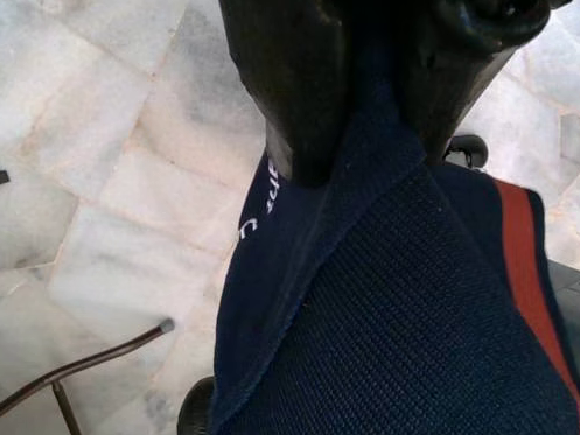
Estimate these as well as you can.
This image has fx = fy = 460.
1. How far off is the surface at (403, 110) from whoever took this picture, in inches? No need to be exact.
3in
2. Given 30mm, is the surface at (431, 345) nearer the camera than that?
no
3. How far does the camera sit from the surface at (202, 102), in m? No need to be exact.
0.76m
